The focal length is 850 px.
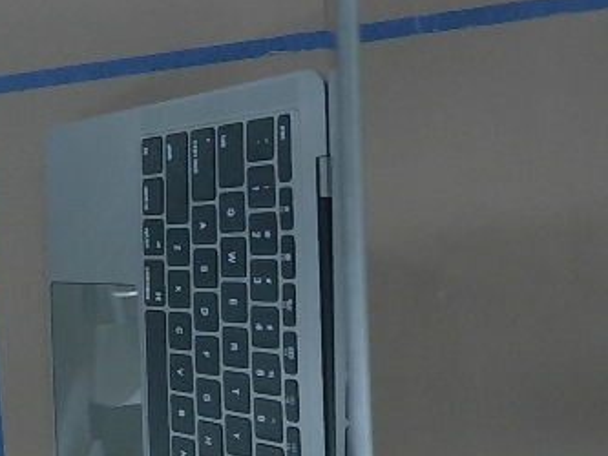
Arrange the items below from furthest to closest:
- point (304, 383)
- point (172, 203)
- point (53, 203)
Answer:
point (53, 203) > point (172, 203) > point (304, 383)

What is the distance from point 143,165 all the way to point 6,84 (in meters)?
0.12

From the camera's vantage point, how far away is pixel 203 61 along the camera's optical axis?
471mm

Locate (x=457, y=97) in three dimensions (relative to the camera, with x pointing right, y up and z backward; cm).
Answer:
(7.9, 6.8, -44.2)

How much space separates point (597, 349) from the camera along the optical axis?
0.42 metres

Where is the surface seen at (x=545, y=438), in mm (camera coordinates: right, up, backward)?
(122, -107, -426)

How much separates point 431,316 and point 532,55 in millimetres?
143

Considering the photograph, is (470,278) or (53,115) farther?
(53,115)

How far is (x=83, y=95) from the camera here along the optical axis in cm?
48.6

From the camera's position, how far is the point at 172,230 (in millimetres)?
419

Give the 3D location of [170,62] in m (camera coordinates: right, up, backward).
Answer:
(-0.074, 0.092, -0.475)

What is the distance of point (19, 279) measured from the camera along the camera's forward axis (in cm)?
48.9

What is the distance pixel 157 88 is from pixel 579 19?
8.91 inches

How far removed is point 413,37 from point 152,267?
181 millimetres

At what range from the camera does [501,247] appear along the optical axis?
434 mm

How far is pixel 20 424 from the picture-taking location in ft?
1.59

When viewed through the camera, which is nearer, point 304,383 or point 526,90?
point 304,383

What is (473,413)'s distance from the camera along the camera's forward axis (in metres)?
0.43

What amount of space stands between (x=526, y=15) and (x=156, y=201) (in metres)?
0.21

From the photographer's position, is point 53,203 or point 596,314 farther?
point 53,203

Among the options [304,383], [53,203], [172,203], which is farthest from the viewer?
[53,203]

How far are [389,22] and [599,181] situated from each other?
136 millimetres

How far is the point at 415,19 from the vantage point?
44.8 cm
